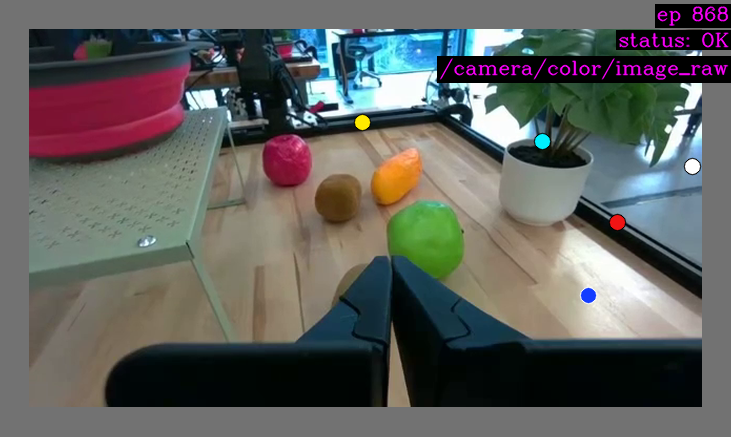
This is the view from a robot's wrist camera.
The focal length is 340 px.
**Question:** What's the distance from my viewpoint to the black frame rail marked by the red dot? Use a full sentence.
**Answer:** In this image, the depth of the black frame rail marked by the red dot is roughly 15.3 inches.

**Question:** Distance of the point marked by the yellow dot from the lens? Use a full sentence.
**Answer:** From the viewpoint of this photo, the point marked by the yellow dot is 29.9 inches away.

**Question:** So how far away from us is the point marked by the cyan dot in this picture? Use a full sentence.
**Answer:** The range from the camera to the point marked by the cyan dot is 15.7 inches.

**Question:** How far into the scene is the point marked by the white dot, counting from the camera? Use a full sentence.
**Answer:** Looking through the camera, the point marked by the white dot is about 95.0 inches away.

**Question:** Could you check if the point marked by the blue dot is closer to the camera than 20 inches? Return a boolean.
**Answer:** true

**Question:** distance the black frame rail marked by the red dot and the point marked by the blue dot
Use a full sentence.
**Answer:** distance from the black frame rail marked by the red dot to the point marked by the blue dot is roughly 4.9 inches

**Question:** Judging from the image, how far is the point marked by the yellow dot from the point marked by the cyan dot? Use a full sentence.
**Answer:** The actual distance between the point marked by the yellow dot and the point marked by the cyan dot is close to 17.1 inches.

